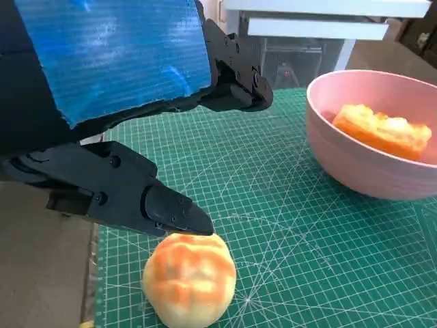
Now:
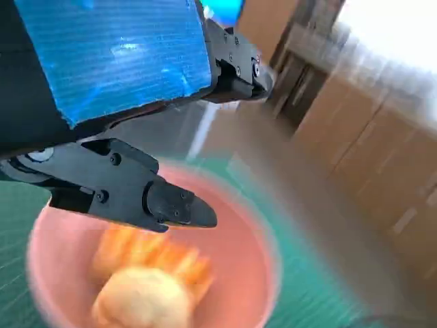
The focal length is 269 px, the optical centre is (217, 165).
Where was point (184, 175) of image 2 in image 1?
[379, 79]
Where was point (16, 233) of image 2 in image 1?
[252, 134]
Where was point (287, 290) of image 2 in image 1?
out of view
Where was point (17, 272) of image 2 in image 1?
[264, 155]
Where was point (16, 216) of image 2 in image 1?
[247, 126]
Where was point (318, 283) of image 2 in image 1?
out of view
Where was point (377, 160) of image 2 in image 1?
out of view
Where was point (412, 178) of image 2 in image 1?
out of view
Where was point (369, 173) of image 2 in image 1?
out of view
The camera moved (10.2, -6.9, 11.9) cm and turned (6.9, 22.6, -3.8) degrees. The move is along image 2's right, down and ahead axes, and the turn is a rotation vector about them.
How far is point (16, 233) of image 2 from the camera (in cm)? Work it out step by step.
Same point in image 1: (252, 134)
Lens distortion: small
With the camera's turn undone = (252, 134) rotated by (-6.9, -22.6, 3.8) degrees = (145, 165)
Shift in x = 145 - 16 = 129 px
Pixels from centre = 145 - 217 = -72 px
Depth = (focal length × move right - pixels from centre × move ahead) / shift = (269 × 10.2 - (-72) × 11.9) / 129 = (2743.8 - (-856.8)) / 129 = 3600.6 / 129 = 27.9 cm
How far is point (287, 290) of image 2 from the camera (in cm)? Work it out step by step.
Same point in image 1: out of view, so can't triangulate
Estimated depth ≈ 33.3 cm
